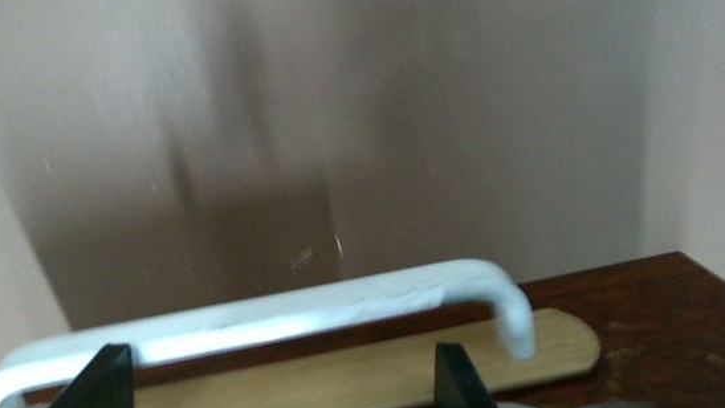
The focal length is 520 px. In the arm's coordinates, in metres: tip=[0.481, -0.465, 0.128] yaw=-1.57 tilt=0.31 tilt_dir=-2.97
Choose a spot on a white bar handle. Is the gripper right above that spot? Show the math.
White bar handle: pixel (271, 322)
Spot straight below the gripper: (282, 182)
Gap right in the image ≈ -0.003 m
Gap up in the image ≈ 0.020 m (as if seen from straight overhead; perspective puts the point's pixel below the landing spot)
Image right, in the arm's axes = (cos(yaw), sin(yaw)) = (cos(-1.57), sin(-1.57)) = (0.001, -1.000)
Image up, in the arm's axes = (-sin(yaw), cos(yaw)) = (1.000, 0.001)
Move = gap right × image right + gap up × image up = -0.003 × (0.001, -1.000) + 0.020 × (1.000, 0.001) = (0.020, 0.003) m
Target = tip + move = (0.481, -0.465) + (0.020, 0.003) = (0.501, -0.462) m
Distance to move = √(0.020² + 0.003²) = 0.02022 m
Lined up (within 0.02 m)? 0.02022 ≥ 0.02, so no
